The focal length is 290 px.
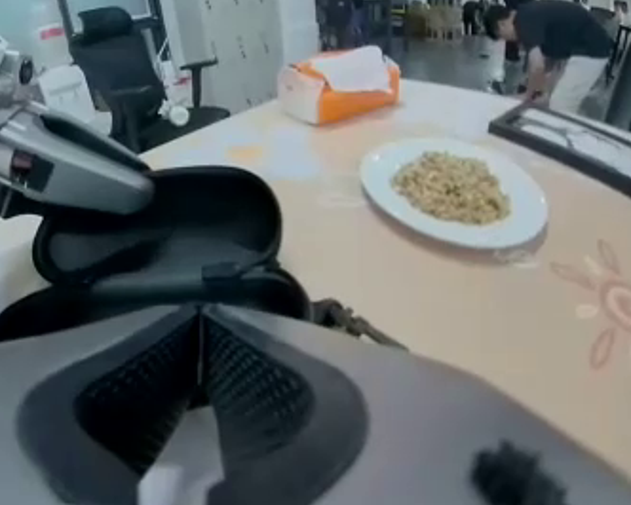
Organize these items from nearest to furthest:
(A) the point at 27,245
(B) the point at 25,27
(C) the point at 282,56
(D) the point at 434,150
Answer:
(A) the point at 27,245, (D) the point at 434,150, (B) the point at 25,27, (C) the point at 282,56

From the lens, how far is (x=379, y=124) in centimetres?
34.9

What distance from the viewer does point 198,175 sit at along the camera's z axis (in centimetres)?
16.2

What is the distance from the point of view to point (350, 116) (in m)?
0.368

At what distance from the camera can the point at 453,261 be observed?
0.646 feet

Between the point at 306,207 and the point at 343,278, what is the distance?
71 mm

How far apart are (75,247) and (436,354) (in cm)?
21.5

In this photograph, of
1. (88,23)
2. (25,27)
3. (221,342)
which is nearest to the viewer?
(221,342)

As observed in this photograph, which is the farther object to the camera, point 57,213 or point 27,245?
point 27,245

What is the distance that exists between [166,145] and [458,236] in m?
0.326

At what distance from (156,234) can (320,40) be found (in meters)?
3.265

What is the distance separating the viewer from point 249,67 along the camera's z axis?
2.072 m

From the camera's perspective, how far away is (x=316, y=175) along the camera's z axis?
265mm

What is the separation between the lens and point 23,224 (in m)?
0.178

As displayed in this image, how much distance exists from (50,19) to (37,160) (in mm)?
1958

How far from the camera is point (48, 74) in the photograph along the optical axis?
95.6 centimetres

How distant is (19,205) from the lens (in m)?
0.121

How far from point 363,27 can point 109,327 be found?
4.039 metres

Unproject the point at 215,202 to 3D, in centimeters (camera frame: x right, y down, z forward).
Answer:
(-5.9, -2.9, 16.7)

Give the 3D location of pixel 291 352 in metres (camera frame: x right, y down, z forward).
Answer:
(-0.005, 0.027, 0.081)

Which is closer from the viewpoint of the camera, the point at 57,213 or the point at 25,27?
the point at 57,213

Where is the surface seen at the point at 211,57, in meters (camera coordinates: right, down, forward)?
(-0.712, -1.475, 1.749)

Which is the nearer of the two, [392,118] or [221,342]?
[221,342]
